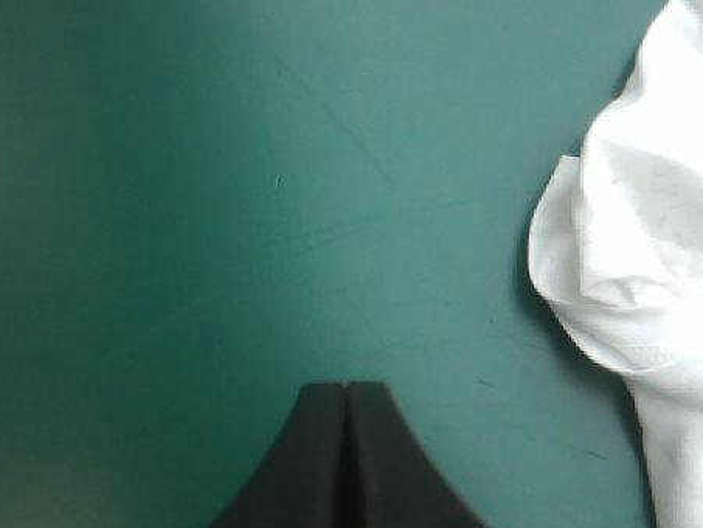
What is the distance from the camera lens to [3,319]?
0.969 ft

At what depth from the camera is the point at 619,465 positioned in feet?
0.928

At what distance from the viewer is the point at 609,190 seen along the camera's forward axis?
27.3cm

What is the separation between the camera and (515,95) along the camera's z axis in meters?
0.314

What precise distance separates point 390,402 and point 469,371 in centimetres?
18.8

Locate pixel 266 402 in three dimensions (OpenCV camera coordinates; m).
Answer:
(-0.032, 0.052, 0.288)

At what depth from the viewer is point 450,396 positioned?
0.945 feet

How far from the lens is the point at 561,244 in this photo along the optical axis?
0.910 ft

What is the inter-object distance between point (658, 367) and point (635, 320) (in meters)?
0.017

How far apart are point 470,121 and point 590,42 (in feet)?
0.201

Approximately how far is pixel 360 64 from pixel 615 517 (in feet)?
0.652

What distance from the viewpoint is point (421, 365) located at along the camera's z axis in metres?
0.291

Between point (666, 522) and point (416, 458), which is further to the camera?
point (666, 522)

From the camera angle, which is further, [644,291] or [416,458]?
[644,291]

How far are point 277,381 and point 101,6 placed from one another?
17.6 cm

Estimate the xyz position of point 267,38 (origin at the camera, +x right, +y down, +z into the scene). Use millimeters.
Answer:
(-35, -96, 321)

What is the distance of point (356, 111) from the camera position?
31.3 cm

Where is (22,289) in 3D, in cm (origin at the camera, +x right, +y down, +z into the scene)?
(-12.7, 1.0, 29.8)

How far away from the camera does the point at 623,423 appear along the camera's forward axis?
28.6 cm

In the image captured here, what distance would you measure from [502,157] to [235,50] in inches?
4.71
